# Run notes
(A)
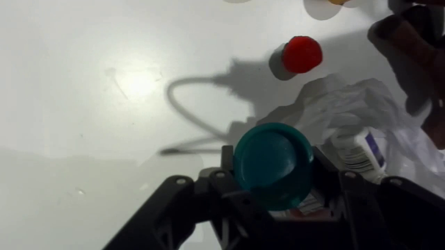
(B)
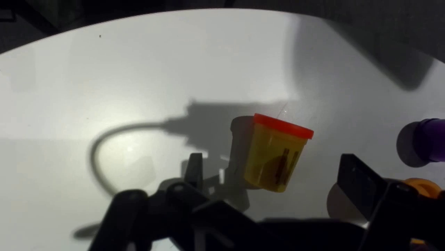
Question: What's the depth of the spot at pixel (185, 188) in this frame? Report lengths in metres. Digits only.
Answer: 0.114

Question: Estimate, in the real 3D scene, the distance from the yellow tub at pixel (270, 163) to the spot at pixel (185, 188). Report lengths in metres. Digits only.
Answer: 0.103

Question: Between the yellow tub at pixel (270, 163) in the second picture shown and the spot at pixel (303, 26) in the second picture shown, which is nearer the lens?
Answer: yellow tub at pixel (270, 163) in the second picture shown

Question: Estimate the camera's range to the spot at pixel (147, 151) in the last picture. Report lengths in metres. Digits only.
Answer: 0.225

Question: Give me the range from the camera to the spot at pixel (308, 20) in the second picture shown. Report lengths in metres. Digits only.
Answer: 0.250

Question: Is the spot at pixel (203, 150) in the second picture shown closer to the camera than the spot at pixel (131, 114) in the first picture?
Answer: Yes.

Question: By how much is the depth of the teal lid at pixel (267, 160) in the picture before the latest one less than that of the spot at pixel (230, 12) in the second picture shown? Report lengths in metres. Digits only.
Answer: 0.081

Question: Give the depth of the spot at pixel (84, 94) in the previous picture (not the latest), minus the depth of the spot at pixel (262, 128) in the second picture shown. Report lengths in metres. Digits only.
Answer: 0.112

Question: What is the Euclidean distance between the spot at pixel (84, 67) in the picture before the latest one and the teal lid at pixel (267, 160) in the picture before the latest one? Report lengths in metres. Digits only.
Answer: 0.270

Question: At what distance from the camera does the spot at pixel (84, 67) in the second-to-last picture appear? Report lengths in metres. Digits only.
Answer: 0.314

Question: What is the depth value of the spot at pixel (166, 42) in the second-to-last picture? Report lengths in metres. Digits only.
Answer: 0.316

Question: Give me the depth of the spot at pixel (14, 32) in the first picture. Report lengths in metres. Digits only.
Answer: 0.299

